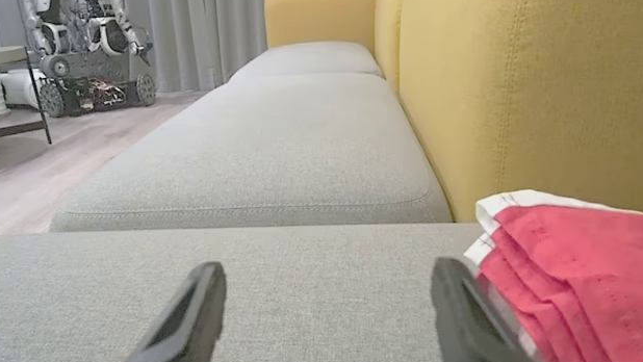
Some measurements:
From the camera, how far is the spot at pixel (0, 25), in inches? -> 147.1 inches
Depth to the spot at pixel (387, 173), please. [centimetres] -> 72.3 centimetres
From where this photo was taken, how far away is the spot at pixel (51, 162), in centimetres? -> 221.2 centimetres
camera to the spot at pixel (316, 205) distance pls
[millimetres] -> 659 millimetres
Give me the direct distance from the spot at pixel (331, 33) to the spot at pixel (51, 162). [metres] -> 1.588 metres
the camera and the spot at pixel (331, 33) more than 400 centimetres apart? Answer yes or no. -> no
